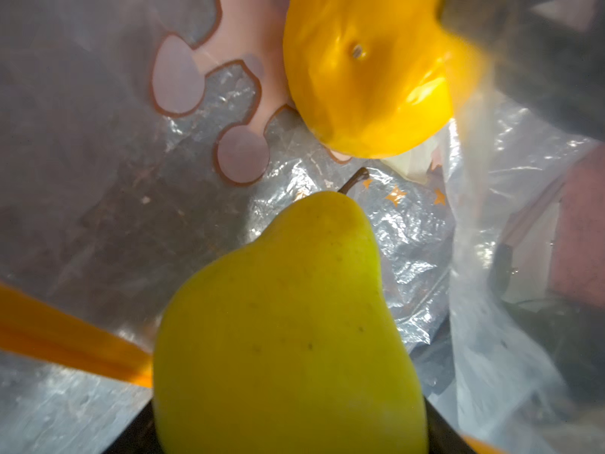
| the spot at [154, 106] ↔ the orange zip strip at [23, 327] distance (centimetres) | 8.4 |
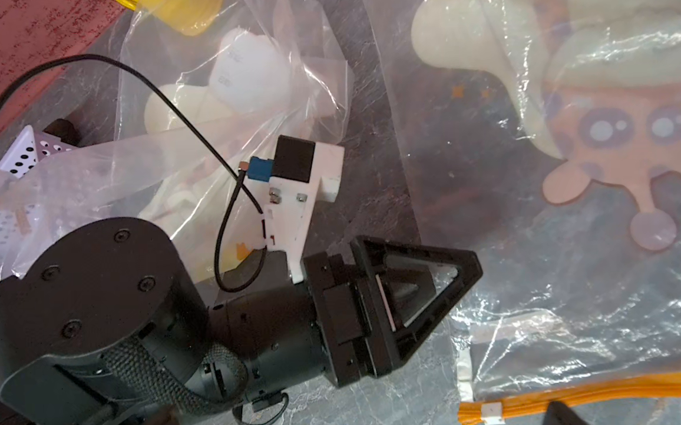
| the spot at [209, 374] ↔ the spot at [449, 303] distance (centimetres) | 13.0 |
